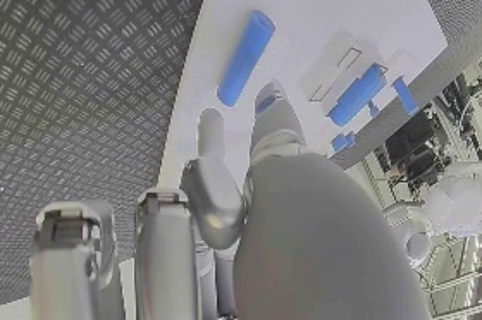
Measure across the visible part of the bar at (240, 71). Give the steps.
Real size: about 5.2 cm
Opposite edges: (226, 103), (265, 15)
Apparent size = sqrt((265 - 226)^2 + (103 - 15)^2) = 96 px
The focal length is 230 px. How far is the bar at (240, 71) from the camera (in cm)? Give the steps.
Distance = focal length * real size / apparent size = 230 * 5.2 / 96 = 12.5 cm
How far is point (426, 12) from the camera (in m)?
0.18
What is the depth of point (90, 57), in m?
0.09
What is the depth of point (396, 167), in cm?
173.6
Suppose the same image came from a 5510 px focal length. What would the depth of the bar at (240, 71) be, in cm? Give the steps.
Distance = focal length * real size / apparent size = 5510 * 5.2 / 96 = 298.5 cm
